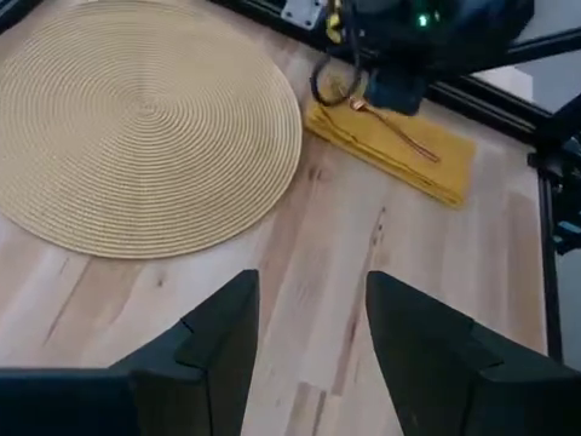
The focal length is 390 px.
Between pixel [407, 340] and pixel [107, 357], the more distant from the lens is pixel [107, 357].
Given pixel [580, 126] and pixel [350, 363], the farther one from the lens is pixel [580, 126].
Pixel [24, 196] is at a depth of 366mm.
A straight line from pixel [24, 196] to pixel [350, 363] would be 357mm long.
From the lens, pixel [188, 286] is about 375mm away.
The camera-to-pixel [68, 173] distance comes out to 390mm.
